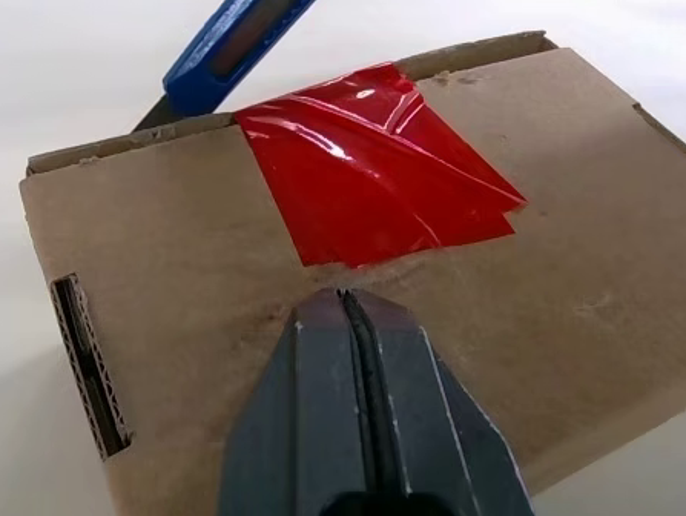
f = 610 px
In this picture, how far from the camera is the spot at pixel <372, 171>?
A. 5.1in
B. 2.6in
A. 5.1in
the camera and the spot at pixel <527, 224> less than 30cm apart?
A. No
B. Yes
B. Yes
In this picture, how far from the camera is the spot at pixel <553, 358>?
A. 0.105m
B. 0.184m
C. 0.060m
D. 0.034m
A. 0.105m
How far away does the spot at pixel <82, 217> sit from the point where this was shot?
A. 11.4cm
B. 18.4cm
A. 11.4cm
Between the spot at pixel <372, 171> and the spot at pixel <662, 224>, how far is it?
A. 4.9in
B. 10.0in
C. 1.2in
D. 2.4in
D. 2.4in
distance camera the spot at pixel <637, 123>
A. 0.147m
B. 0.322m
A. 0.147m
